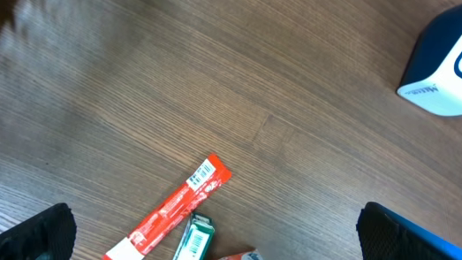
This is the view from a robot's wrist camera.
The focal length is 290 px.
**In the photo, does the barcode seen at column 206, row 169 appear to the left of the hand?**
Yes

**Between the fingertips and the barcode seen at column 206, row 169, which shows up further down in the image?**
The fingertips are further down in the image.

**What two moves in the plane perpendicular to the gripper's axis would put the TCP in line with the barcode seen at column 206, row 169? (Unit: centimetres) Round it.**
The gripper should go 1 cm to the left and 12 cm down.

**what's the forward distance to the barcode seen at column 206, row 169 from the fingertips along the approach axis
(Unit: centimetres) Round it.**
I'd say 18 cm.

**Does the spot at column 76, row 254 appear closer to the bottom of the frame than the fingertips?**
Yes.

